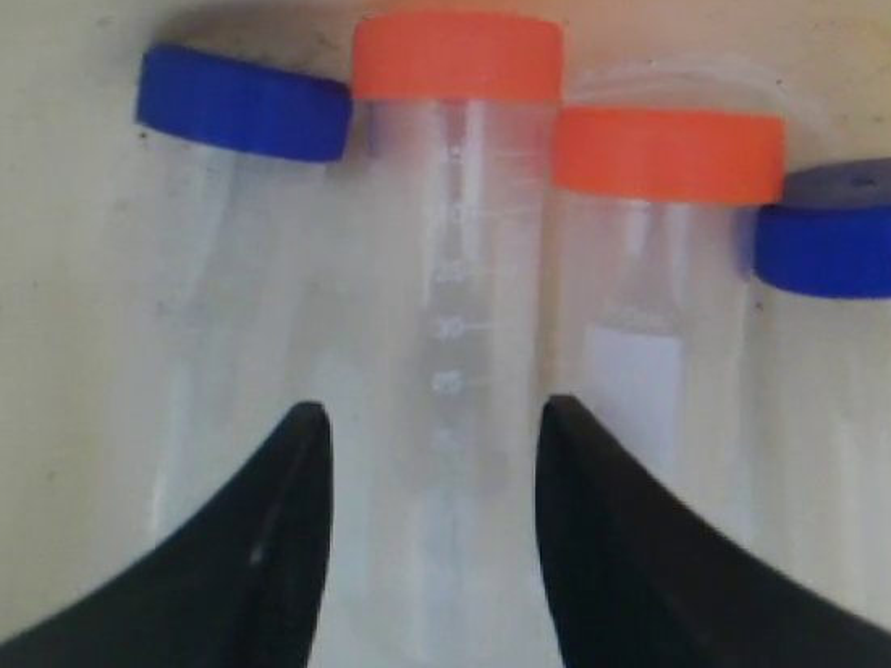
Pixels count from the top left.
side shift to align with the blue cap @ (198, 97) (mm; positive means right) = -34
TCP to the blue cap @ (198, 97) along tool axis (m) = 0.015
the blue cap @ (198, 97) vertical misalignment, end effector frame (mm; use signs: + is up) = 52
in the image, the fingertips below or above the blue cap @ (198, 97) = below
